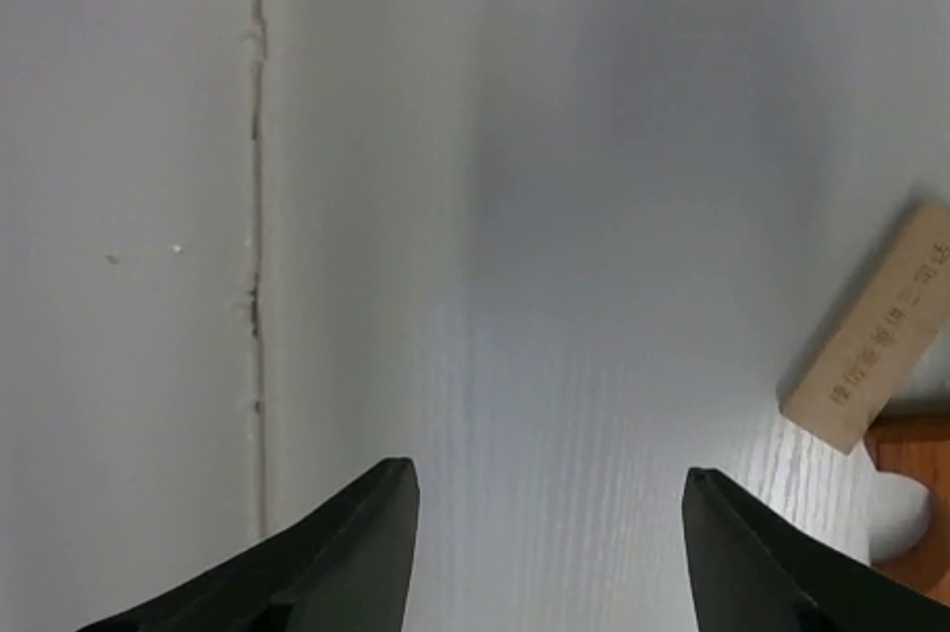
Question: Relative to the hand, does the pale block at column 938, row 254 fall on the left or right?
1: right 2: left
Answer: 1: right

Question: How far past the fingertips, in the pointing direction, is the pale block at column 938, row 254?
1: 49 millimeters 2: 95 millimeters
Answer: 2: 95 millimeters

